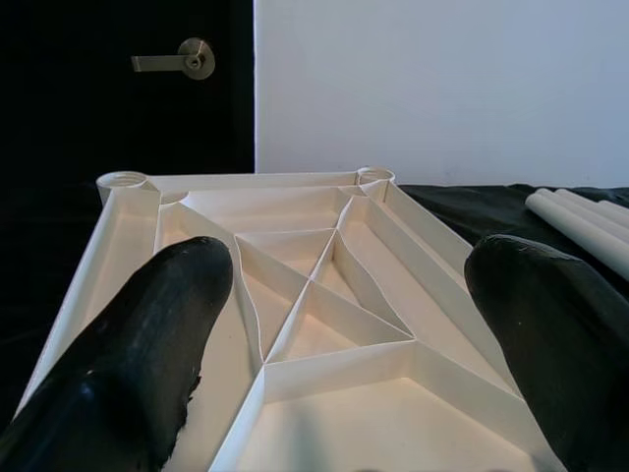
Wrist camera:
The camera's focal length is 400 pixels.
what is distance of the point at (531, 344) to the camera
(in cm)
Approx. 7.8 centimeters

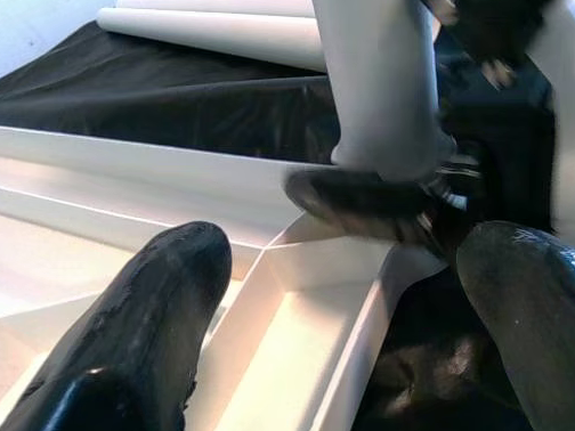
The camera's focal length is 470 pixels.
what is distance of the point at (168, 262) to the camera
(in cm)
Approx. 7.7 centimeters

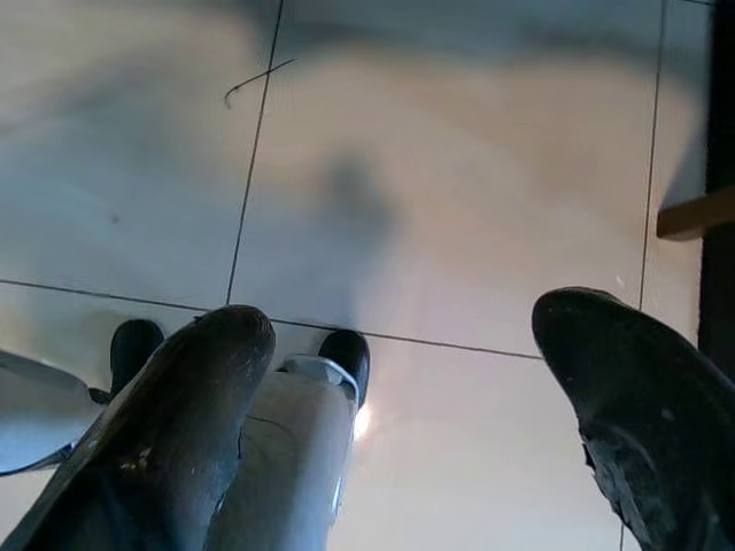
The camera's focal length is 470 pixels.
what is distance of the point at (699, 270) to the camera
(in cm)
Approx. 64.7 centimeters

